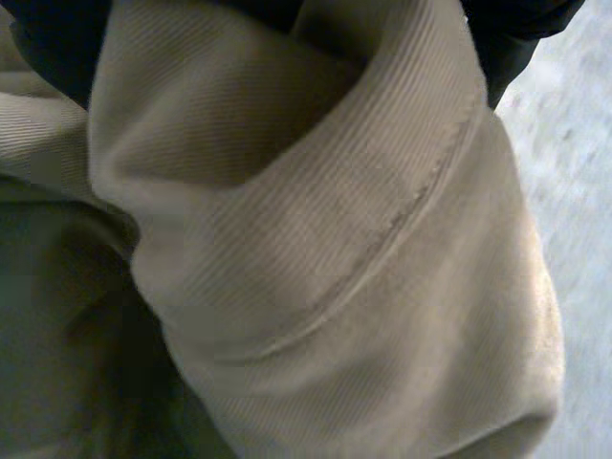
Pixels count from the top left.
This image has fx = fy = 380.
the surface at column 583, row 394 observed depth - 47.8 centimetres
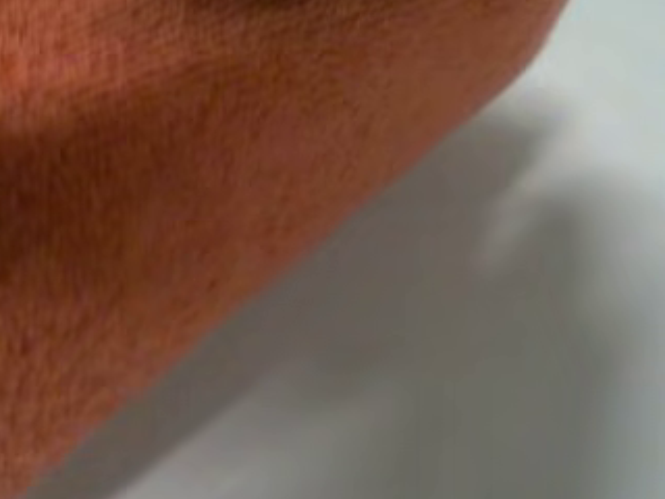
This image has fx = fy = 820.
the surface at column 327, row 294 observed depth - 16.6 centimetres
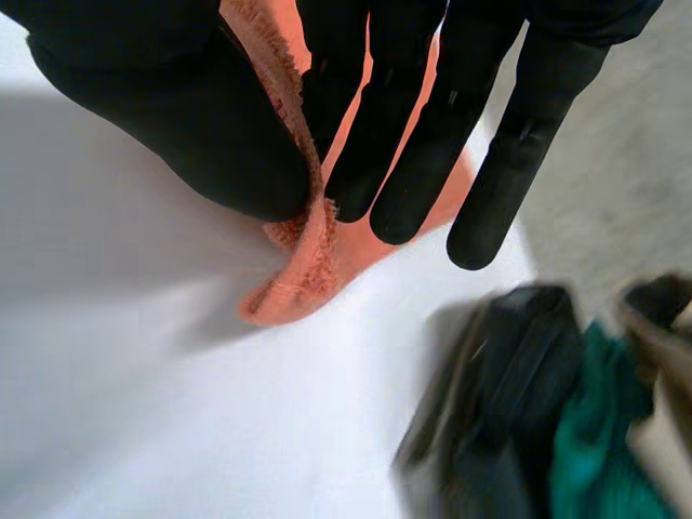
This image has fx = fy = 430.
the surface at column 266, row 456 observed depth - 16.8 centimetres
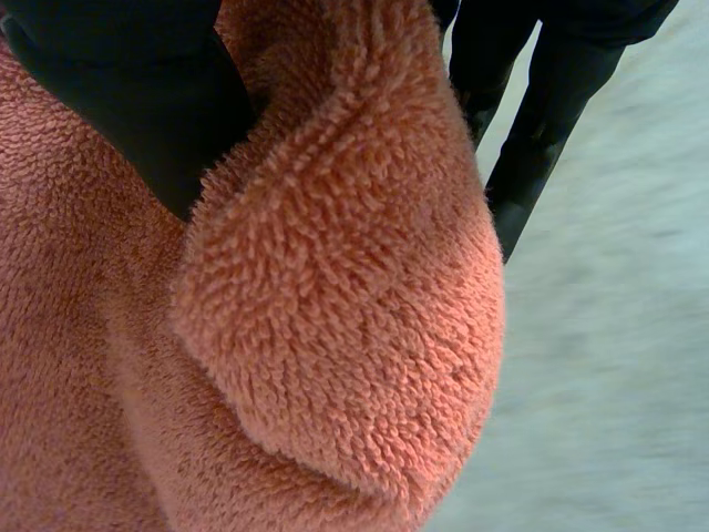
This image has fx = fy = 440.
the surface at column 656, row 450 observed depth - 45.8 centimetres
